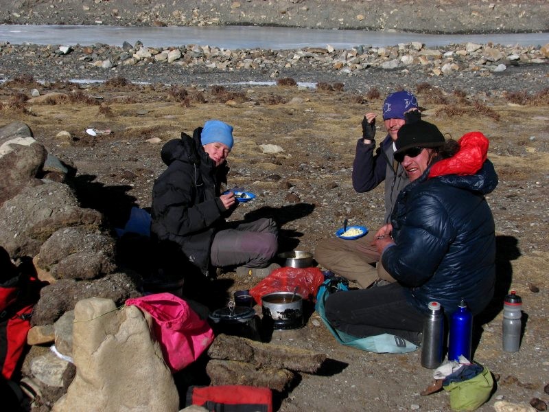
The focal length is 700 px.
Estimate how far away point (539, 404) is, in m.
4.090
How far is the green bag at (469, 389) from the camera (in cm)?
403.9
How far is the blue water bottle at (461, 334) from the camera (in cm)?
435.5
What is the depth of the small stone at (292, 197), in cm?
880.5
